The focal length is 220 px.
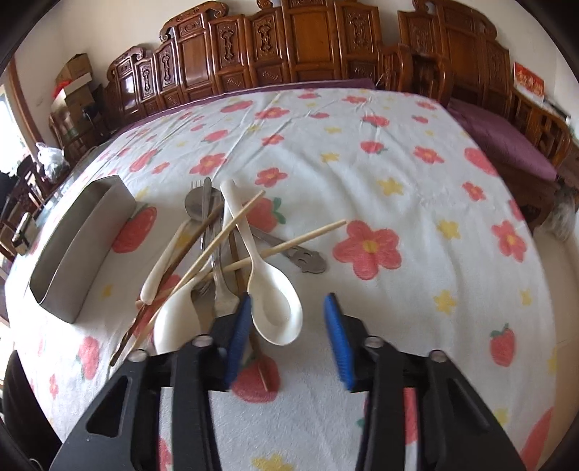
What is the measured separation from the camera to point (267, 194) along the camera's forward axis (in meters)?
0.23

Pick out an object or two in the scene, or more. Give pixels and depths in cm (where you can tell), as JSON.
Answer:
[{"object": "crossing pale chopstick", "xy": [286, 245], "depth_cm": 17.7}, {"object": "big white spoon", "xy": [277, 308]}, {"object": "metal cutlery", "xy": [217, 290], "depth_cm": 15.8}]

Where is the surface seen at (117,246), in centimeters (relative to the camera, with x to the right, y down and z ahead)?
(-21.7, 0.2, 22.2)

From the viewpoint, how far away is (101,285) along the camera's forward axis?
0.19m

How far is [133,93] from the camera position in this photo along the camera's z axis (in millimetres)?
1095

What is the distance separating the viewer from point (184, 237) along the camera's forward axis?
0.21 meters

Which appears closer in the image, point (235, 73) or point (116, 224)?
point (116, 224)

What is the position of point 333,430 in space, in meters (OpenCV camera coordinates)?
(0.027, 0.111, 0.097)

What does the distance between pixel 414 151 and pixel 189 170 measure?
31.9 centimetres

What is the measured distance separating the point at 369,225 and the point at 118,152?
691mm

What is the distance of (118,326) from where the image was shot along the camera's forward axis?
0.512 ft

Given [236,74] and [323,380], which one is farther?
[236,74]

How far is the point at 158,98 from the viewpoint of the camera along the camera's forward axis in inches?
43.88

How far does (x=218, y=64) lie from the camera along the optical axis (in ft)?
3.03

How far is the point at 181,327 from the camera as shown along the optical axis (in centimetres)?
12.5

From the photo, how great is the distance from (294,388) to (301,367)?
0.049 feet

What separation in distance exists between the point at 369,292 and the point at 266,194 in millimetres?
141

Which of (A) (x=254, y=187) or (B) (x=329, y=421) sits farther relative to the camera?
(A) (x=254, y=187)
